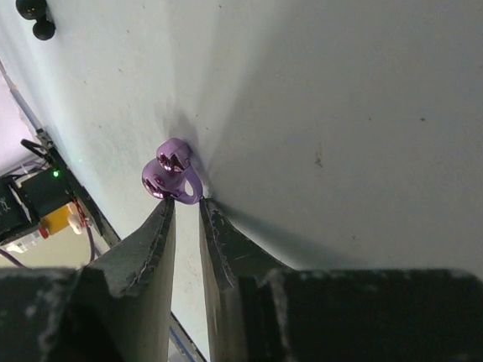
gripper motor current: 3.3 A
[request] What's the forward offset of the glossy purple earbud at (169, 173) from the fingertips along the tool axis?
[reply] 0.8 centimeters.
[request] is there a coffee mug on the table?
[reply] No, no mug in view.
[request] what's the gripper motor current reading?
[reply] The gripper motor current reads 3.3 A.
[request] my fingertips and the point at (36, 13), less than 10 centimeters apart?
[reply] No.
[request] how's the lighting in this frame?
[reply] Dim, with soft shadows on the surface.
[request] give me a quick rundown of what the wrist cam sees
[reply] Dark gripper fingers reach up from the bottom edge toward a small glossy purple item on a plain pale surface. Part of a small black object shows at the top left. Past the edge of the surface on the left there's a blurry background with dark items and cables.
